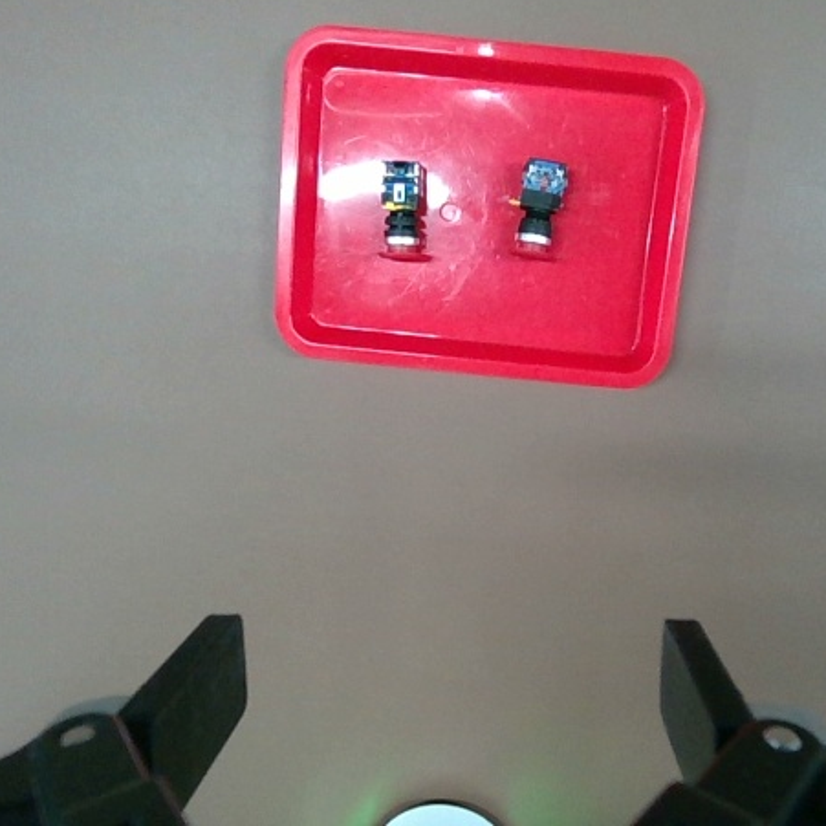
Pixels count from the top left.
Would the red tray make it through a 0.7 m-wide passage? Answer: yep
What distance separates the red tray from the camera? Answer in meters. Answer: It's about 0.584 m away.
